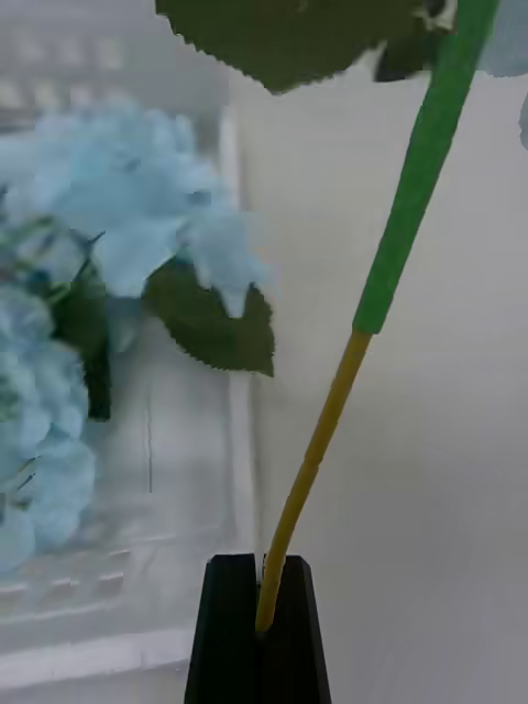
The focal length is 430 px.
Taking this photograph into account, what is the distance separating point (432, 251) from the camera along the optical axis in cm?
38.4

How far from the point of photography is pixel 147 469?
0.309 metres

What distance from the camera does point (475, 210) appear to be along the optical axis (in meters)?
0.398

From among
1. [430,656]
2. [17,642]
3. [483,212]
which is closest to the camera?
[17,642]

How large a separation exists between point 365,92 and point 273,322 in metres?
0.241

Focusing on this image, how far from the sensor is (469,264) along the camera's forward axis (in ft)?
1.272

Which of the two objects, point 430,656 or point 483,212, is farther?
point 483,212

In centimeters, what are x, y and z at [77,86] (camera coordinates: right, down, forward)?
(-13.1, -18.9, 30.3)

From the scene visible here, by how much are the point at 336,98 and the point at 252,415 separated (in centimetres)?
29.8

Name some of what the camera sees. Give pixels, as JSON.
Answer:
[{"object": "blue flower stem", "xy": [319, 440]}]

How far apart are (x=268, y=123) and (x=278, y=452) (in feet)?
0.927

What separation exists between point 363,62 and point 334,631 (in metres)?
0.493

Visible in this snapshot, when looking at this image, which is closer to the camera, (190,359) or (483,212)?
(190,359)

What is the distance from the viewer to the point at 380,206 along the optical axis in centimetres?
38.2

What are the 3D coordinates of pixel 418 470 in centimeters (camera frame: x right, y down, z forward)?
(12.8, 9.6, 35.0)

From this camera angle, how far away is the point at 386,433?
350mm

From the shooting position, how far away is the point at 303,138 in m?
0.381

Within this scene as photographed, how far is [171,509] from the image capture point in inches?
12.09
